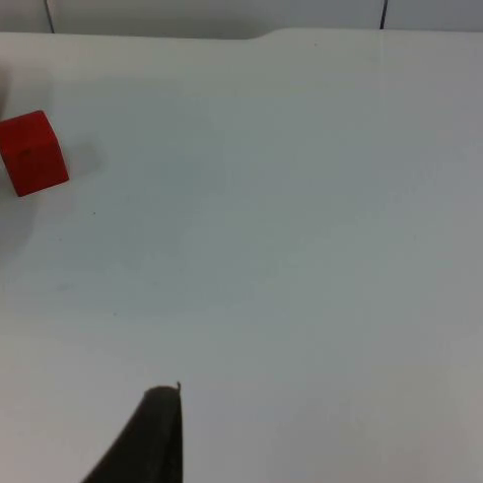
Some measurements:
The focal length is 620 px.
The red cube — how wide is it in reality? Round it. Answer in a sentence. The span of the red cube from edge to edge is 5 centimetres.
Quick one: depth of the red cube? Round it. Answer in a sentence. The red cube appears at a camera distance of 54 centimetres.
